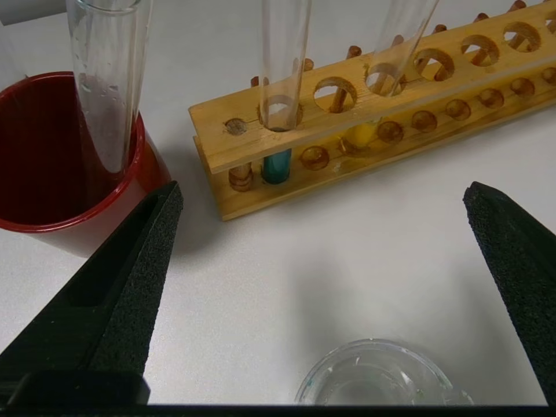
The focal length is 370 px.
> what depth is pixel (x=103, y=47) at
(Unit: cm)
11.8 centimeters
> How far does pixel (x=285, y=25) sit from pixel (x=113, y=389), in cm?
12.0 centimeters
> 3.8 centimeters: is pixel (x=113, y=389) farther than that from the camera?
yes
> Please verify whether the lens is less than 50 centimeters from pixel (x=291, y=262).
yes
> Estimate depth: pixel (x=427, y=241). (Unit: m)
0.254 meters
